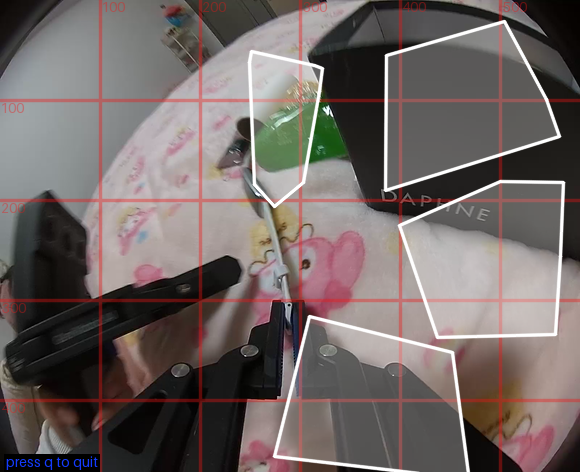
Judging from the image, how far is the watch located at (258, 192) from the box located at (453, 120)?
14.0 centimeters.
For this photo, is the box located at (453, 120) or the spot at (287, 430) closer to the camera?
The box located at (453, 120).
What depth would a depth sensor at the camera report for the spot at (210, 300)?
16.0 centimeters.
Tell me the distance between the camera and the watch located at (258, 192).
16.8 centimeters.
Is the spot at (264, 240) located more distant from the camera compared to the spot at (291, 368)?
Yes.
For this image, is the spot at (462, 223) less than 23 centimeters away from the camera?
Yes.
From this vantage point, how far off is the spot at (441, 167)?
8.3 centimeters.
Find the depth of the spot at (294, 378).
11.2 centimeters.
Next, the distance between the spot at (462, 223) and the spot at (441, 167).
4.8 centimeters.
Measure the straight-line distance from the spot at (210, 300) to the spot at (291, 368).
8.1 centimeters.
